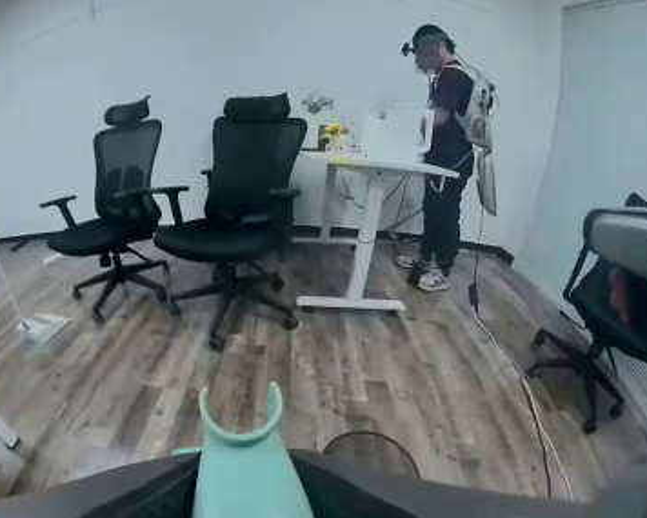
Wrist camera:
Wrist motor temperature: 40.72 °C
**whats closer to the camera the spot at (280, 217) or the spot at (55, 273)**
The spot at (280, 217)

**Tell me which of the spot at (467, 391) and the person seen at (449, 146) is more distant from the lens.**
The person seen at (449, 146)

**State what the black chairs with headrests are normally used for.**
They are normally used for sitting on, usually while working at a desk.

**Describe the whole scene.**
A room with pale walls and a wood-look floor holds several black office chairs and a white desk with flowers on it. A person in dark clothes, with a backpack and something strapped to their head, stands at the desk while cables trail across the floor. A pale green, C-shaped part sticks up at the bottom of the view.

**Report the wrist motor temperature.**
40.72 °C

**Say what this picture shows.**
A person wearing a backpack and headgear stands at a white desk in a room with black office chairs and a wood-look floor.

